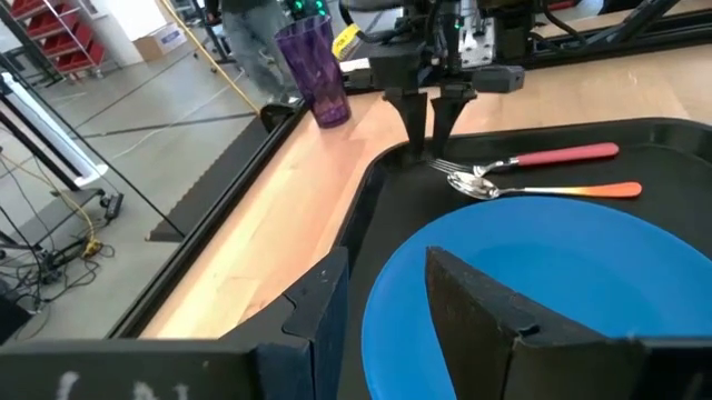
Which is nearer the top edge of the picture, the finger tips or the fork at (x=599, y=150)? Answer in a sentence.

The fork at (x=599, y=150) is nearer the top of the picture than the finger tips.

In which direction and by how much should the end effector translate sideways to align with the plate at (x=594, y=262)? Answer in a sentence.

The lateral offset of the plate from the gripper fingertips is 176 millimeters to the right.

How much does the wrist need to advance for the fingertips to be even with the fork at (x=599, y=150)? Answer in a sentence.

In the pointing direction, the distance still to close between the jaws and the fork at (x=599, y=150) is 271 millimeters.

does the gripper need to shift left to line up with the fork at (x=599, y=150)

No.

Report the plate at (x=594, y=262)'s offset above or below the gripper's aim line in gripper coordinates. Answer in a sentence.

The TCP, moving up or down in gripper coordinates to center on the plate at (x=594, y=262), needs to go 85 millimeters down.

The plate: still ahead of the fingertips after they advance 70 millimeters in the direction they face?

Yes.

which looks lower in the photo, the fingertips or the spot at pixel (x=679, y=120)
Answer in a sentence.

In the photo, the fingertips appear lower than the spot at pixel (x=679, y=120).

